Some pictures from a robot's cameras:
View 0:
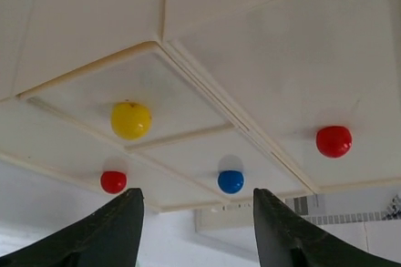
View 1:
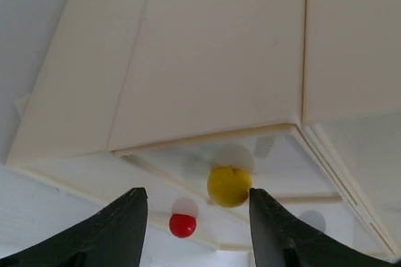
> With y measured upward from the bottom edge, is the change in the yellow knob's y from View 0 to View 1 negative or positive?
Negative.
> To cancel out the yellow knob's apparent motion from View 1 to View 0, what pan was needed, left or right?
Left.
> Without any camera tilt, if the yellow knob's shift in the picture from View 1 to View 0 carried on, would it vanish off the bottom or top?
Top.
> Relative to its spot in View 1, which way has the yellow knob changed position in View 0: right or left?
Left.
